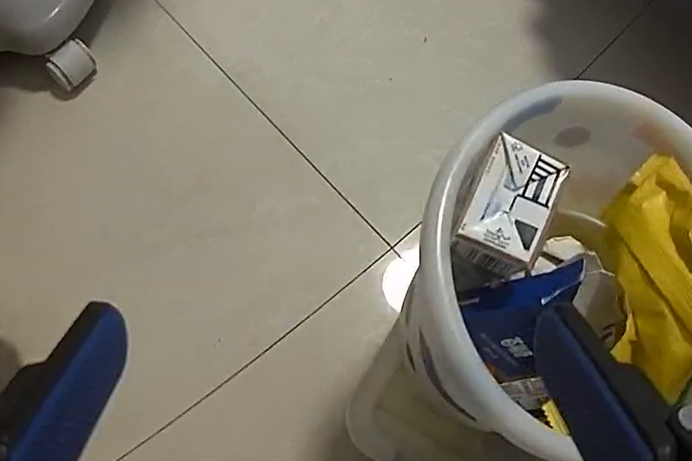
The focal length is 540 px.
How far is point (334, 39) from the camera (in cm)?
66.3
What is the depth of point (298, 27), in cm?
67.4
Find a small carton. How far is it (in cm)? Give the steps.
Position in the image: (517, 189)
Edges: (487, 269), (534, 148)
Size in pixels = √((534 − 487)² + (269 − 148)²) = 130 px
Physical size ≈ 5.2 cm
Depth = focal length × physical size / size in pixels = 540 × 5.2 / 130 = 21.6 cm
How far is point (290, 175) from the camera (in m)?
0.57
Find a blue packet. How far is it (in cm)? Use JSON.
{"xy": [503, 315], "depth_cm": 21.5}
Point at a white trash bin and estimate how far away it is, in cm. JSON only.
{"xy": [599, 127], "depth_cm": 26.9}
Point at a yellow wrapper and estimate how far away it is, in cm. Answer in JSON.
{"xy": [686, 295], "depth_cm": 19.0}
